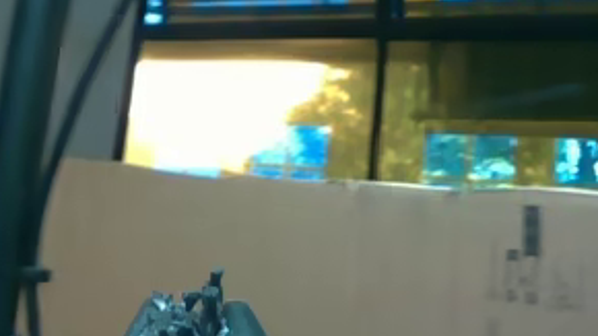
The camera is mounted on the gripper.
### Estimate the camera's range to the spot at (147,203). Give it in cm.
110.8 centimeters.

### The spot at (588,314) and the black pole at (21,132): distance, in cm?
Straight line: 85.6 centimeters.

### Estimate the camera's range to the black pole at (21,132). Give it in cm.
Around 20.4 centimeters.

